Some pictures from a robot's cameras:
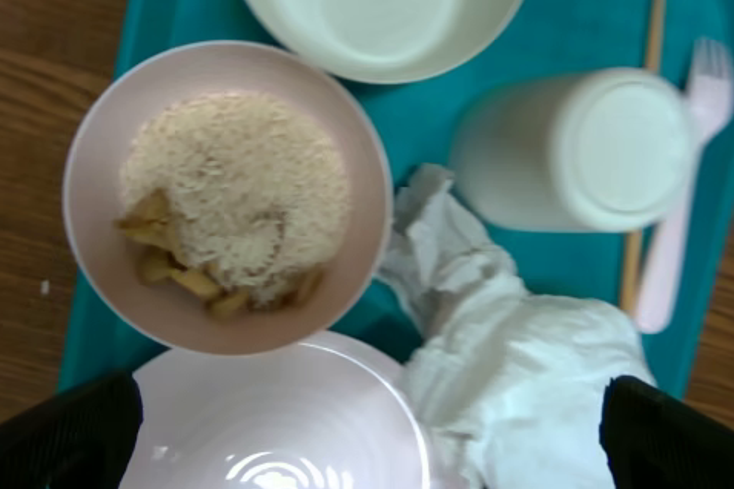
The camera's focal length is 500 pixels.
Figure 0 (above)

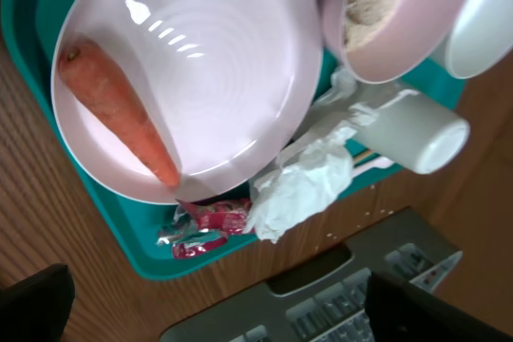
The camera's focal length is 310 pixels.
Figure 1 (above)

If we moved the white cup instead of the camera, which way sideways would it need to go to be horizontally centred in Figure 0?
left
